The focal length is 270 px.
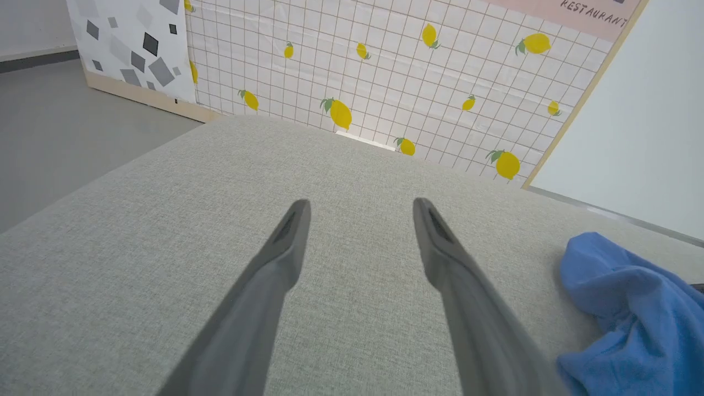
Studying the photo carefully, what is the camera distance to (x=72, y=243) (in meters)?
0.20

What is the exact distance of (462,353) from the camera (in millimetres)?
62

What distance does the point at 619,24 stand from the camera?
0.63 meters

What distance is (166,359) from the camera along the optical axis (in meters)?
0.15

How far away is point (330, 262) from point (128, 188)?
21.2cm

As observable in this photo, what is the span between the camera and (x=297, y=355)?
0.16m

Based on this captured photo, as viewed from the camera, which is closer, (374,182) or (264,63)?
(374,182)

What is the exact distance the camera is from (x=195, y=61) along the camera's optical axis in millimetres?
939

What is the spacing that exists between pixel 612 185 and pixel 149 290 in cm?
142.8

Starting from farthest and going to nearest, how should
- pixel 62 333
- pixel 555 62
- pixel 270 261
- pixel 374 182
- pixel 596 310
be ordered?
1. pixel 555 62
2. pixel 374 182
3. pixel 596 310
4. pixel 62 333
5. pixel 270 261

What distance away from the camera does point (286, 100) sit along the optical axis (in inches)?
37.07

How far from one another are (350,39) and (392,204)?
67.5 cm

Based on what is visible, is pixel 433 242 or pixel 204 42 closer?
pixel 433 242

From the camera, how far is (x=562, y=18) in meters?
0.66

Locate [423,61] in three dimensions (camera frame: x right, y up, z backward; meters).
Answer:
(0.215, 0.369, -0.780)

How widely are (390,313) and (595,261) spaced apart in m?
0.19

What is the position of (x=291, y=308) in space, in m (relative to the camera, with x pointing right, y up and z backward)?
(-0.040, -0.084, -0.184)

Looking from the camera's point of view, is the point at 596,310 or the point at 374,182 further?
the point at 374,182

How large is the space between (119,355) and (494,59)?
91.5cm

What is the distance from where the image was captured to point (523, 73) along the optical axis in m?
0.74

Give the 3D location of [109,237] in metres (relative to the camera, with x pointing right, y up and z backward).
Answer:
(-0.192, -0.040, -0.209)

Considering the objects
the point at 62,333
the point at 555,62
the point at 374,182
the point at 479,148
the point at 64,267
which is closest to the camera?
the point at 62,333

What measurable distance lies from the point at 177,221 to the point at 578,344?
0.34 metres
